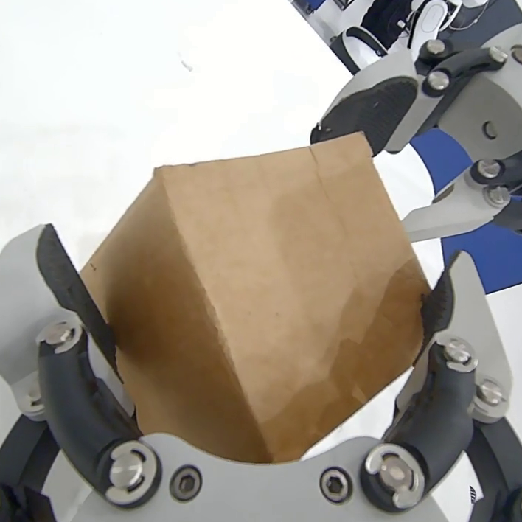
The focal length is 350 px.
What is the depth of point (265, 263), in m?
0.097
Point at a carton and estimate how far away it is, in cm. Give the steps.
Position in the image: (257, 298)
Edges: (209, 162), (318, 441)
Apparent span = sqrt((318 - 209)^2 + (441 - 162)^2) = 300 px
Real span ≈ 7.8 cm
Distance = focal length * real span / apparent span = 350 * 7.8 / 300 = 9.1 cm
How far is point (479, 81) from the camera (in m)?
0.144
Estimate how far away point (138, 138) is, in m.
0.196
